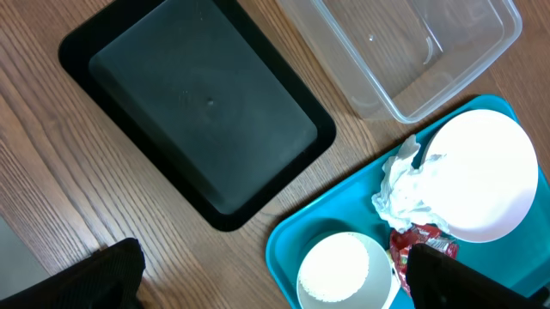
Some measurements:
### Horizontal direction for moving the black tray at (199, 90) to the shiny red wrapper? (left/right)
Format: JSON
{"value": "right"}

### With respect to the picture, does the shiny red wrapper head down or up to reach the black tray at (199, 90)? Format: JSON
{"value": "up"}

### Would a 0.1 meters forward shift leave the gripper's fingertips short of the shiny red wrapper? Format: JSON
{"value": true}

